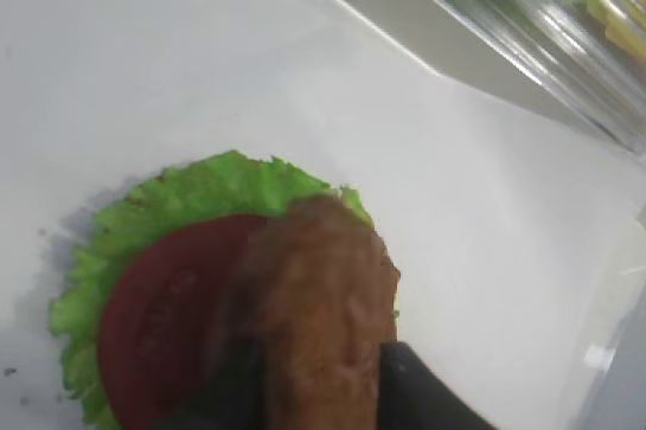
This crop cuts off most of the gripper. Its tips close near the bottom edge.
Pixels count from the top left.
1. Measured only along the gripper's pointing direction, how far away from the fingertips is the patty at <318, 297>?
1.3 cm
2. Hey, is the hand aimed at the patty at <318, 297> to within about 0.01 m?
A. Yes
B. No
B.
